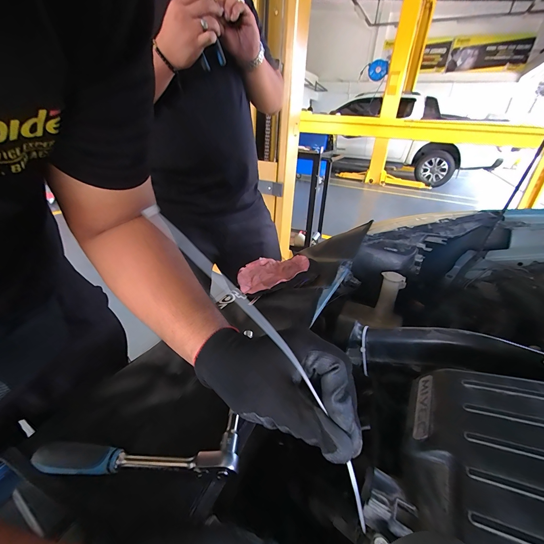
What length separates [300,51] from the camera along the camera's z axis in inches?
60.38

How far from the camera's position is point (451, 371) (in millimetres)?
288

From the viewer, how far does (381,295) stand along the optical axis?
0.689 metres

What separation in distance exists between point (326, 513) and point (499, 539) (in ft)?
0.662

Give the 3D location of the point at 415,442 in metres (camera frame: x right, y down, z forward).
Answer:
(0.125, 0.147, 0.240)

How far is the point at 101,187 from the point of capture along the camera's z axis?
0.267m

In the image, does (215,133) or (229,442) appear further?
(215,133)

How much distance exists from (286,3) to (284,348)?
185.7 centimetres

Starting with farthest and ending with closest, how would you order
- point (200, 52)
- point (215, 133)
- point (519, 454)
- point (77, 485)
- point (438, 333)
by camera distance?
point (215, 133)
point (200, 52)
point (438, 333)
point (77, 485)
point (519, 454)

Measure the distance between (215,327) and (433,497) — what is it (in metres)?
0.213

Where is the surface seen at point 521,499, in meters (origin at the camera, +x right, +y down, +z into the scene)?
(0.161, 0.146, 0.178)

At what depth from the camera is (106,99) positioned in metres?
0.218

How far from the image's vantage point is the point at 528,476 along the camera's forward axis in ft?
0.618

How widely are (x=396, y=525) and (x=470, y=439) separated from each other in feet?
0.295

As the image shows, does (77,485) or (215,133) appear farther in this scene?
(215,133)

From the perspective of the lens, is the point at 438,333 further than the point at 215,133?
No

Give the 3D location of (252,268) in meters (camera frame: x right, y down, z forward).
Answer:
(-0.046, -0.008, 0.635)

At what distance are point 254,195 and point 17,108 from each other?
713 mm

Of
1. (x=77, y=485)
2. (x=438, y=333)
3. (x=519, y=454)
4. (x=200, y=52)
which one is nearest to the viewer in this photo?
(x=519, y=454)

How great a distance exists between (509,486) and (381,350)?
23.0cm

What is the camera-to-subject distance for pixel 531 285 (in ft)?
1.929

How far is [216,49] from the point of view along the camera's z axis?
587 millimetres

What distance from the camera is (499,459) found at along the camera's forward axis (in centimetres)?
20.1
